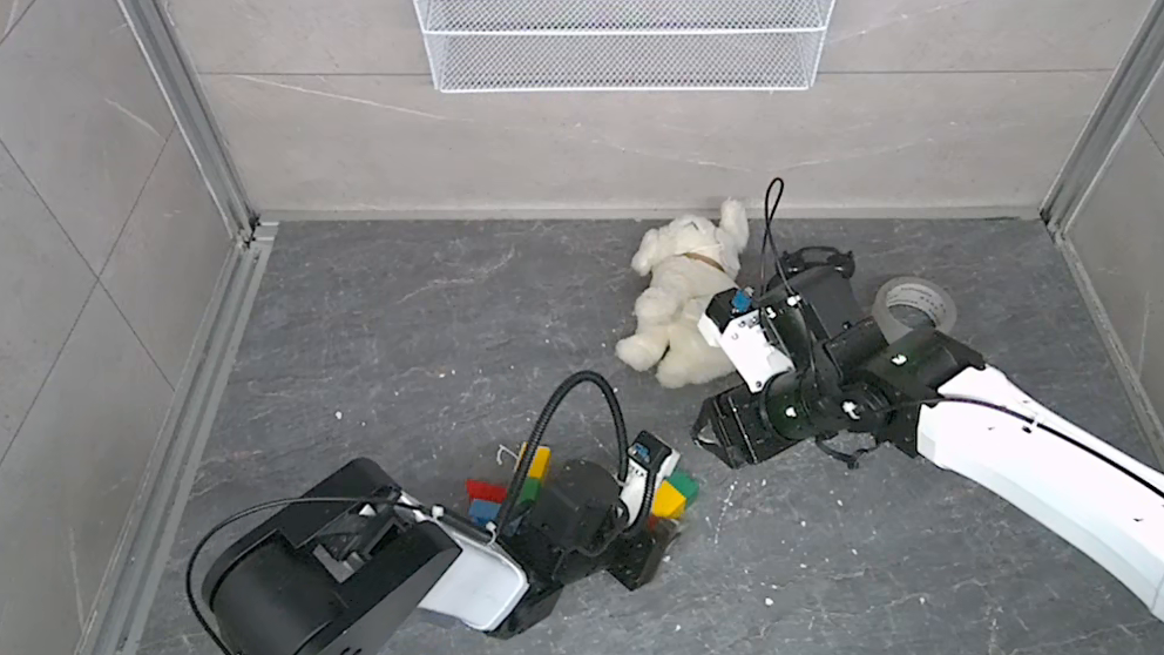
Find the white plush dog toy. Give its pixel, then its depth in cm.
(682, 257), 107.2 cm
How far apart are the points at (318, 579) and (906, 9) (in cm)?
90.0
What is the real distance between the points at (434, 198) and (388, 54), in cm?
25.6
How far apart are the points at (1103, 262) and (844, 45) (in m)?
0.50
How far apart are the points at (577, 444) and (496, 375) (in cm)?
14.0
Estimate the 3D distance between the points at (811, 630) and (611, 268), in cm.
52.5
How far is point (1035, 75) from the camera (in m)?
1.08
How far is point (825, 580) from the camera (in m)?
0.90
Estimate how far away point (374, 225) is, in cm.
123.0
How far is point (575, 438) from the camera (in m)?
1.01
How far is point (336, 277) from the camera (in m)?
1.17
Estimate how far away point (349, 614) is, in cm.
48.6
